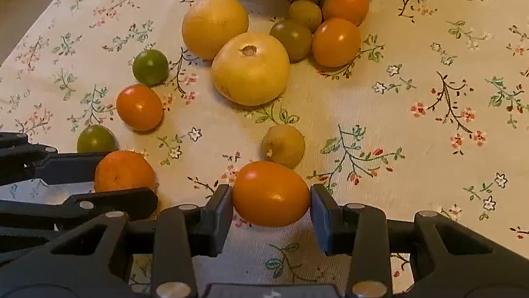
In a horizontally flipped copy of this image, which side of the large yellow fruit @ x=250, y=69 would the smooth orange fruit @ x=349, y=2 be on, right or left?
Left
If y counts upward from the bottom of the image, does max(y of the smooth orange fruit @ x=349, y=2, y of the large yellow fruit @ x=250, y=69) equal the y of the smooth orange fruit @ x=349, y=2?
Yes
In a y-up frame laid over the photo, is the y component of the offset vector from the orange tomato @ x=269, y=194 toward the smooth orange fruit @ x=349, y=2 negative or positive?
Positive
With the camera looking straight north, which compass direction, east or west, leads from the smooth orange fruit @ x=349, y=2 toward the orange tomato @ x=269, y=194?
West
With y pointing up, when moving the mouse from the orange tomato @ x=269, y=194 to the large yellow fruit @ x=250, y=69, is the vertical offset positive or negative?
Positive
